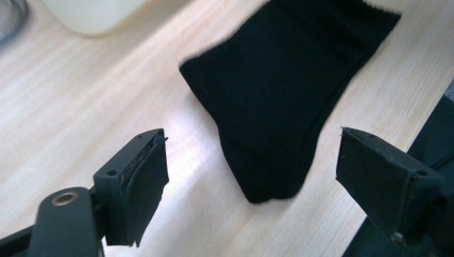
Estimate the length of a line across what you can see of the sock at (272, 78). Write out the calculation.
Real span ≈ 9.2 cm
Endpoints: (217, 46), (330, 111)
Span in the image = sqrt((330 - 217)^2 + (111 - 46)^2) = 130 px
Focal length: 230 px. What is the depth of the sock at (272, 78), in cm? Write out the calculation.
Distance from the camera = focal length * real span / span in the image = 230 * 9.2 / 130 = 16.3 cm
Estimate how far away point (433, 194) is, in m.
0.062
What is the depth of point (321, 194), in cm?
14.4
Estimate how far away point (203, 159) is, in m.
0.150
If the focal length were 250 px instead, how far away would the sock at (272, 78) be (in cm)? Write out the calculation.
Distance from the camera = focal length * real span / span in the image = 250 * 9.2 / 130 = 17.7 cm
